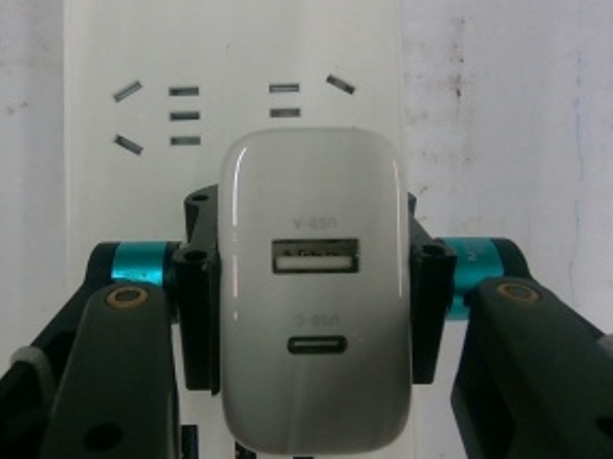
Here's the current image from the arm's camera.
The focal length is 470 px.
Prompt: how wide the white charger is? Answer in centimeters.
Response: 3.3 centimeters

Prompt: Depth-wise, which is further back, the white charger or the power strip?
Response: the power strip

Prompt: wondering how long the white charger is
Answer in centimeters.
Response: 5.8 centimeters

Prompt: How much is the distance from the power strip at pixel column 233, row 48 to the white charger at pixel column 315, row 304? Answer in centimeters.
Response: 7.3 centimeters

